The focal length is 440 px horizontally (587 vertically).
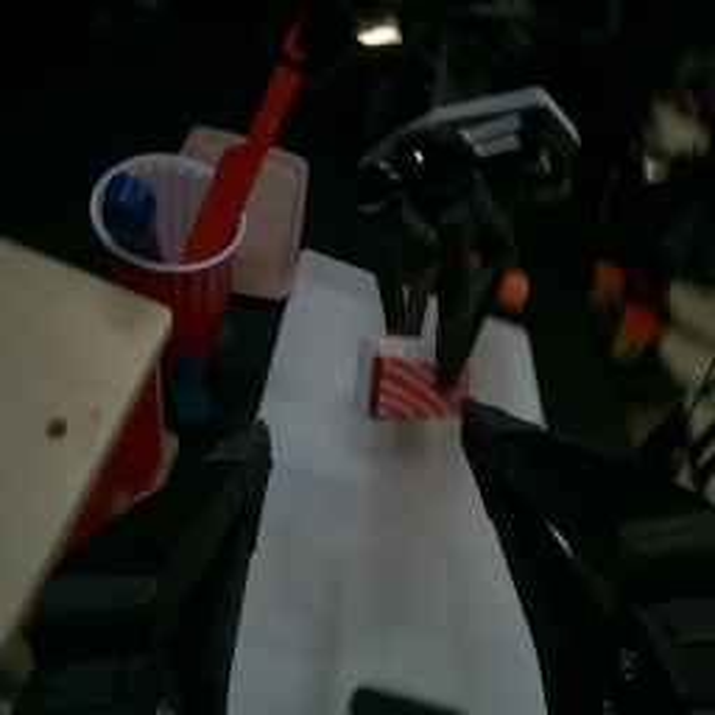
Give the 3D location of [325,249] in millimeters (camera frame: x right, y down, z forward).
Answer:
(-34, -87, 457)

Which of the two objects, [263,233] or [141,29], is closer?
[263,233]

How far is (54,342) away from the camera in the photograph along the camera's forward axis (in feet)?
0.71

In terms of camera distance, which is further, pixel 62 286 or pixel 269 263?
pixel 269 263

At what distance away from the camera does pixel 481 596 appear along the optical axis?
12.24 inches

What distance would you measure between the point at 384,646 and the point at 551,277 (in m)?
0.40

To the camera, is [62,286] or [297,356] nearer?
[62,286]

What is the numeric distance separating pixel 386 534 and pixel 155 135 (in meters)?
0.42

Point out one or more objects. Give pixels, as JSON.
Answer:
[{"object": "sushi", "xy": [414, 381]}]

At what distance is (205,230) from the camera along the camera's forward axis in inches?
11.37

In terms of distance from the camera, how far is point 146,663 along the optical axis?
69mm

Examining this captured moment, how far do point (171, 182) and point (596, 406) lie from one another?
416 millimetres

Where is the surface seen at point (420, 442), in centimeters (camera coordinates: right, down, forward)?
(5.1, 5.0, 36.3)

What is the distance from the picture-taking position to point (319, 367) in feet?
1.24

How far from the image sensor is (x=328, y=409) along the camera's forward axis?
35.9cm

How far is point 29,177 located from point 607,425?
0.59 metres

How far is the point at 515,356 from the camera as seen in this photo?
1.459ft

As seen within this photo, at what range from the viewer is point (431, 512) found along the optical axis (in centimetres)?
33.5
